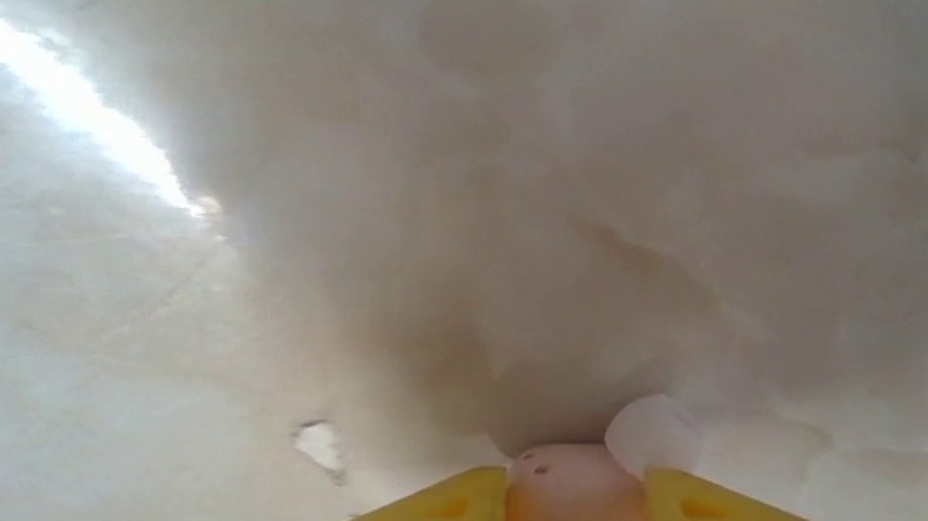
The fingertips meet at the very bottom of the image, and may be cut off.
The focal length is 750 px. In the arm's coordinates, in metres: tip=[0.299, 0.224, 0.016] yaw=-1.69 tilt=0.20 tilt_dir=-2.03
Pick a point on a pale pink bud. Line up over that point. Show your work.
Pale pink bud: pixel (573, 514)
Spot straight below the gripper: (578, 507)
Offset right in the picture ≈ -0.001 m
Offset up in the picture ≈ 0.002 m
Picture right, in the arm's axes = (cos(yaw), sin(yaw)) = (cos(-1.69), sin(-1.69)) = (-0.119, -0.993)
Picture up, in the arm's axes = (-sin(yaw), cos(yaw)) = (0.993, -0.119)
Move = offset right · picture right + offset up · picture up = -0.001 · (-0.119, -0.993) + 0.002 · (0.993, -0.119) = (0.002, 0.001) m
New position = tip + move = (0.299, 0.224) + (0.002, 0.001) = (0.301, 0.225) m
Distance to move = √(0.002² + 0.001²) = 0.002 m
Lined up already (within 0.02 m)? 0.002 < 0.02, so yes
